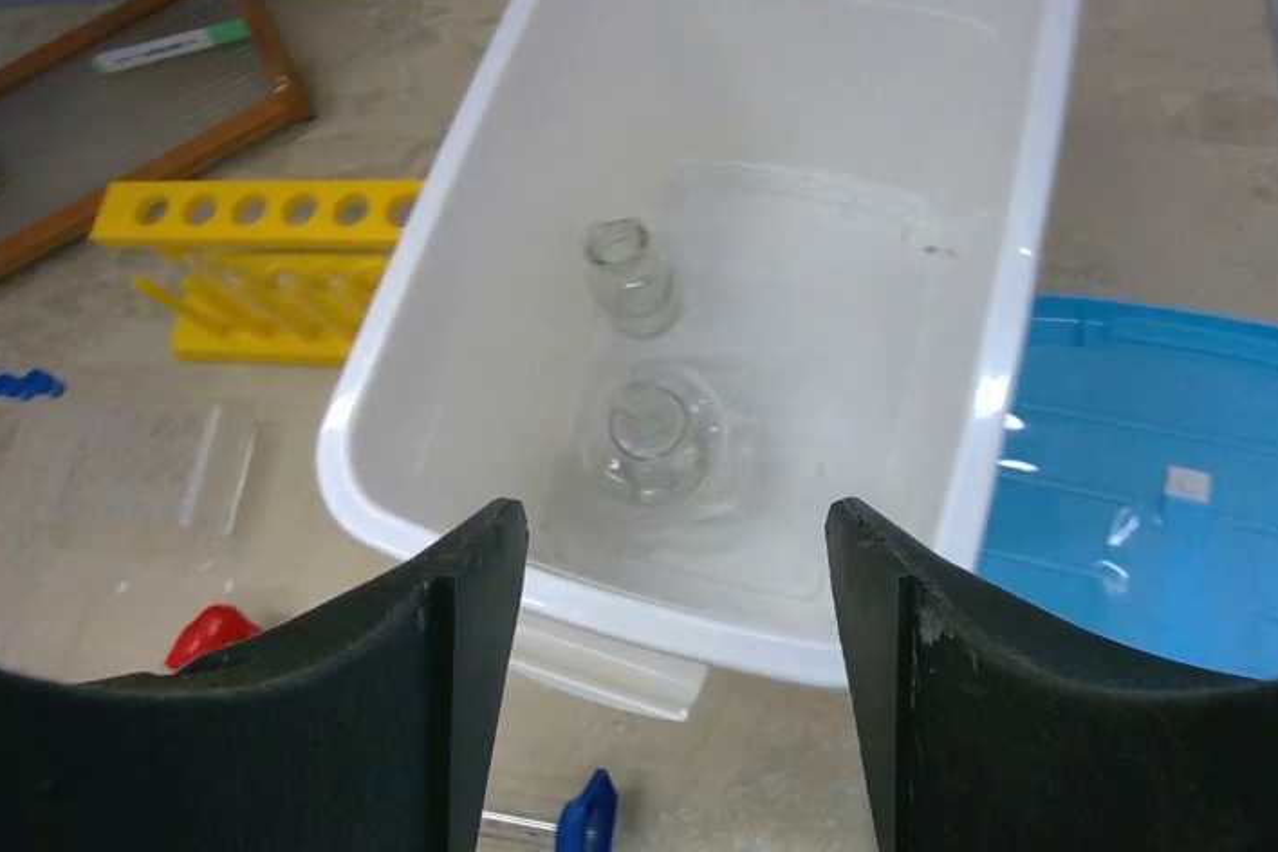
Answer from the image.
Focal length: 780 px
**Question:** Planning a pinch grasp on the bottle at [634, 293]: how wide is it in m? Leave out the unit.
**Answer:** 0.045

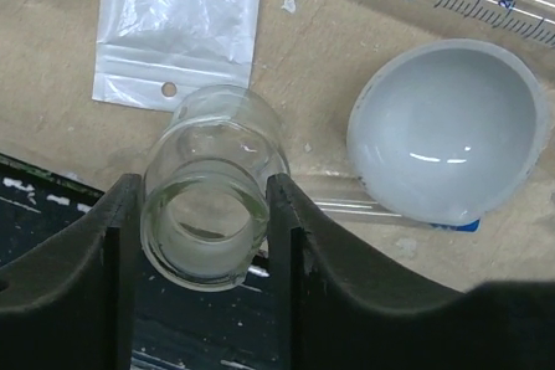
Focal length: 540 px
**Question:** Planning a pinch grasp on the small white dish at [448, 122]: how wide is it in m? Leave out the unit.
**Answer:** 0.064

